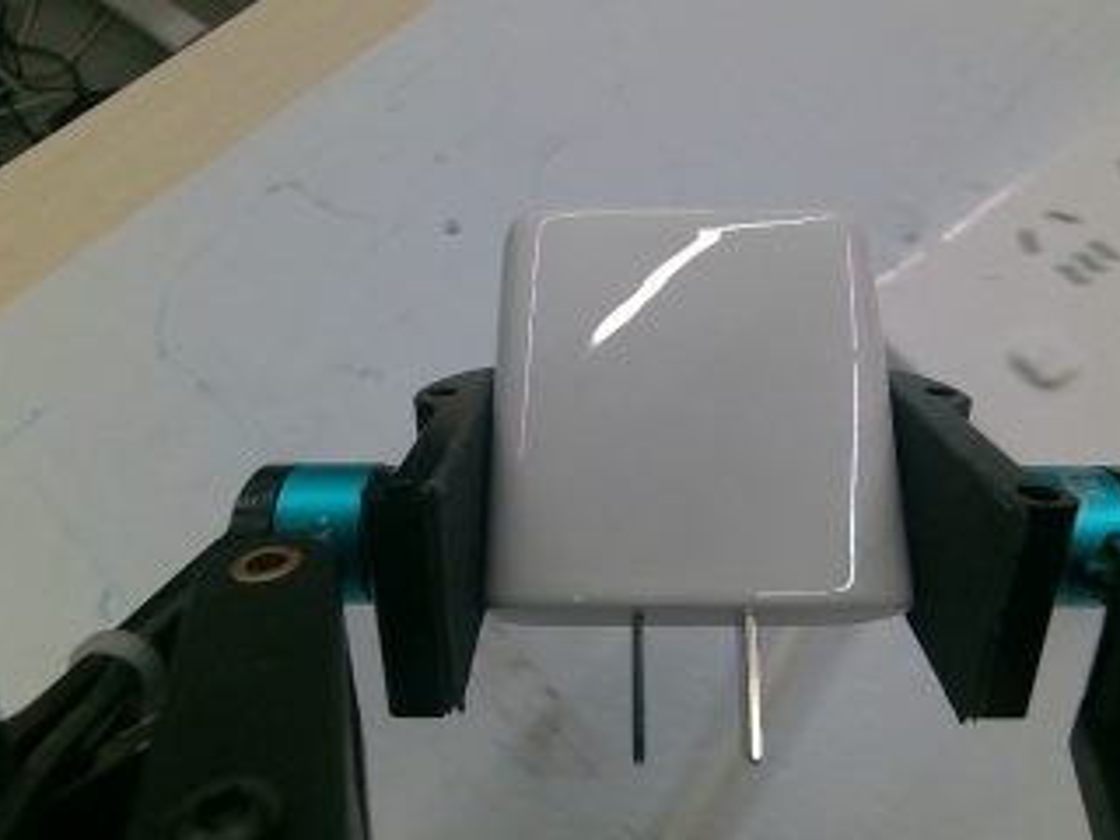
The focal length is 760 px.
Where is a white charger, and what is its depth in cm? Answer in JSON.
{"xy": [694, 484], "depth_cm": 9.2}
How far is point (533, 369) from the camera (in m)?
0.10
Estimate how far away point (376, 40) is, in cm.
30.1
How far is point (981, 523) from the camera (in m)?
0.08
